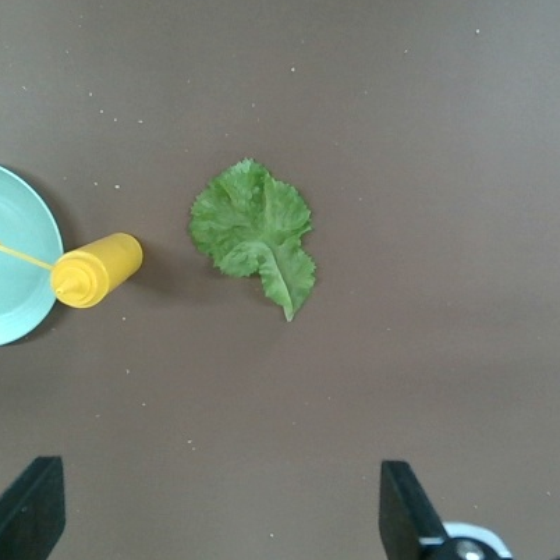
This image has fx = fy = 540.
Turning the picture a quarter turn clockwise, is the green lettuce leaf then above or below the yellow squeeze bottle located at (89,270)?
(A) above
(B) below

(B) below

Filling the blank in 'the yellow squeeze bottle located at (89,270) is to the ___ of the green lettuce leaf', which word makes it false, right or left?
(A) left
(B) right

(B) right

